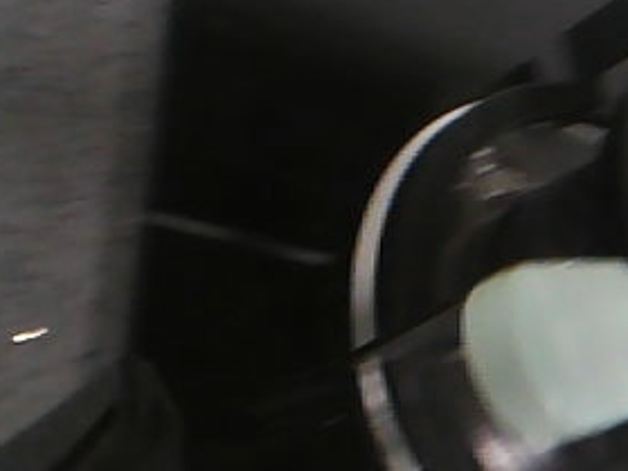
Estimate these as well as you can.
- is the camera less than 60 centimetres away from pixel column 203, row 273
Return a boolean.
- true
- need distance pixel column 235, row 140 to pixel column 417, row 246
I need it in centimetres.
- roughly 5.8 centimetres
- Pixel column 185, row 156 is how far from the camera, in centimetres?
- roughly 30.2 centimetres
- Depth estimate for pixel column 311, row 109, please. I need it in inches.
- roughly 12.9 inches
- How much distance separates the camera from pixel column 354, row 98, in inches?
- roughly 13.2 inches
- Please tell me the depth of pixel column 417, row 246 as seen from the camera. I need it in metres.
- roughly 0.302 metres
